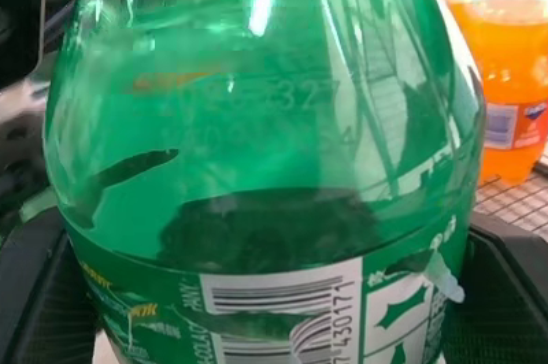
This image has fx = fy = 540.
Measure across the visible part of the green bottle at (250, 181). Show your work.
Actual size ≈ 5.3 cm
Edges: (52, 181), (476, 181)
Apparent size = 476 - 52 = 424 px
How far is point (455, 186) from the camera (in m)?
0.06
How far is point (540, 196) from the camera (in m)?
0.35
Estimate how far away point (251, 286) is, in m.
0.06
